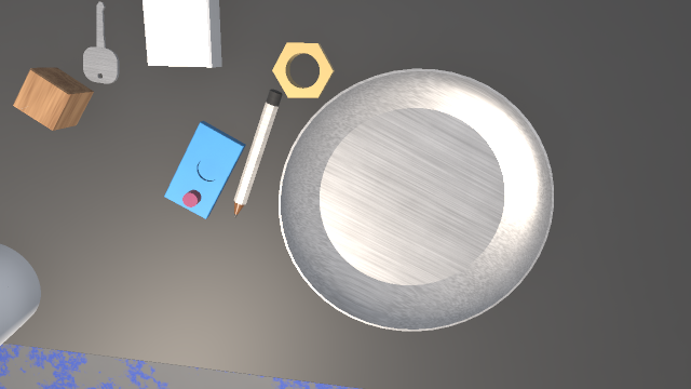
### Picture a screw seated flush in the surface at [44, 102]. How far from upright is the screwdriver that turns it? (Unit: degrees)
0 degrees

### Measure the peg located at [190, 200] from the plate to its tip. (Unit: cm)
1 cm

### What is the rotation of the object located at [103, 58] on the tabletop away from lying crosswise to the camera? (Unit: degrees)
82 degrees

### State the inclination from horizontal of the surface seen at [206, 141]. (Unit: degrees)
0 degrees

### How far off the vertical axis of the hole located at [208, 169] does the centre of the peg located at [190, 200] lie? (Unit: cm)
3 cm

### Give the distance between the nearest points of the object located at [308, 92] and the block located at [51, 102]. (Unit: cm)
15 cm

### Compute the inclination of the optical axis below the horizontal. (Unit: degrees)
74 degrees

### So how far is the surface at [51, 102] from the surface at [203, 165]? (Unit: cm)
11 cm

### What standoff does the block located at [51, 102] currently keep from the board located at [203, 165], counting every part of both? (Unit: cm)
8 cm

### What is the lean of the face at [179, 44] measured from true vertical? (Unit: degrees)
90 degrees

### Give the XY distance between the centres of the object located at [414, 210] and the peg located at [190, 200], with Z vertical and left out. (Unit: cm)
18 cm

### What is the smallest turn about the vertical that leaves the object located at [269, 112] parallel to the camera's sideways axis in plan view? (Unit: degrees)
69 degrees

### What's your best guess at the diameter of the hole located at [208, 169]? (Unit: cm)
2 cm

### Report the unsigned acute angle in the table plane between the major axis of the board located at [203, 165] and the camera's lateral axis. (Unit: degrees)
60 degrees

